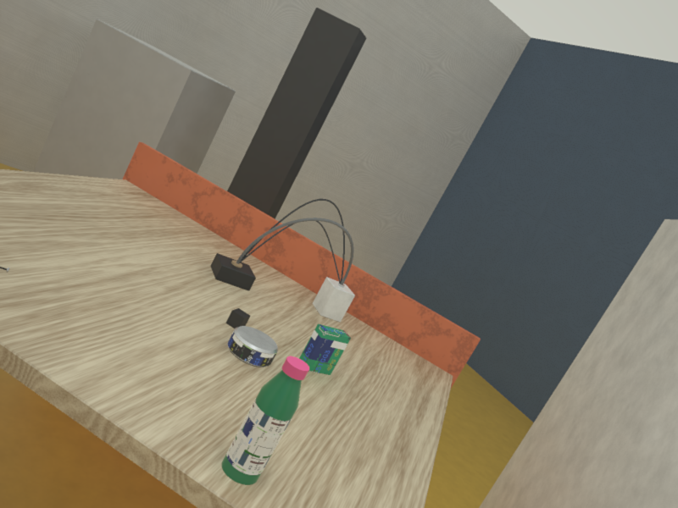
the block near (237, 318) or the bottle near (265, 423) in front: bottle
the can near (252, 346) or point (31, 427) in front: can near (252, 346)
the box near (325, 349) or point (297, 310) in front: box near (325, 349)
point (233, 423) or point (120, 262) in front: point (233, 423)
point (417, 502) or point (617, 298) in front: point (417, 502)
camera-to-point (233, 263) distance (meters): 1.346
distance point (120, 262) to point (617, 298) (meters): 1.129
